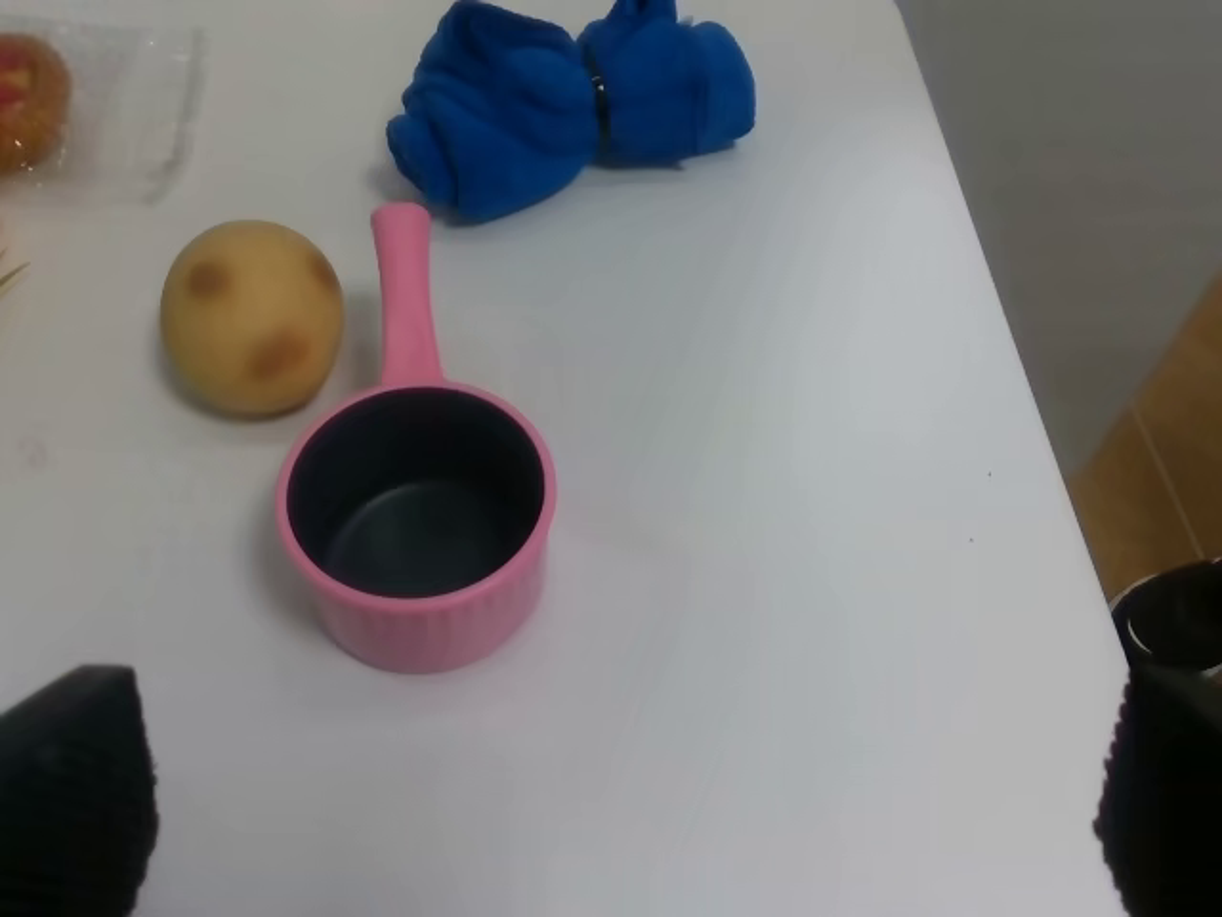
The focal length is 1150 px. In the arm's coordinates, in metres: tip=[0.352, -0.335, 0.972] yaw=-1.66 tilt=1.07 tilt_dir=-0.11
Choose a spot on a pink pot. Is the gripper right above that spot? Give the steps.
Pink pot: pixel (417, 526)
Spot straight below the gripper: below the image
Error right in the image ≈ -0.058 m
Error up in the image ≈ 0.168 m
Image right, in the arm's axes = (cos(yaw), sin(yaw)) = (cos(-1.66), sin(-1.66)) = (-0.089, -0.996)
Image up, in the arm's axes = (-sin(yaw), cos(yaw)) = (0.996, -0.089)
Move = error right * image right + error up * image up = -0.058 * (-0.089, -0.996) + 0.168 * (0.996, -0.089) = (0.172, 0.043) m
Target = tip + move = (0.352, -0.335) + (0.172, 0.043) = (0.524, -0.292) m
Length of the move = sqrt(0.172^2 + 0.043^2) = 0.177 m
Lined up (within 0.02 m)? 0.177 >= 0.02, so no
